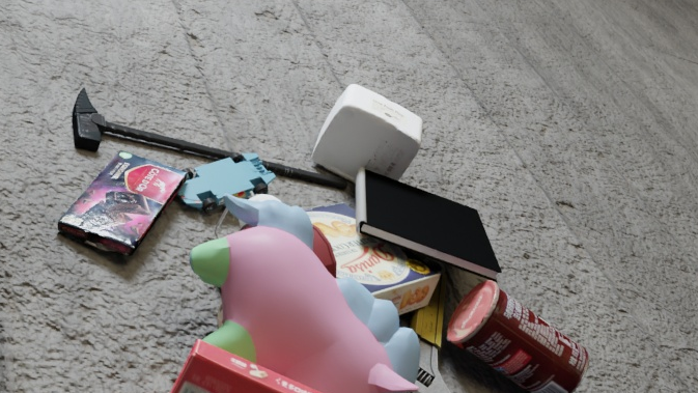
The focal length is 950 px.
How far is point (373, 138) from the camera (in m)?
1.097
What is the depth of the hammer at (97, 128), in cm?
105.0
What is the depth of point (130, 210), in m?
0.890
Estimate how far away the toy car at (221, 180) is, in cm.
98.4
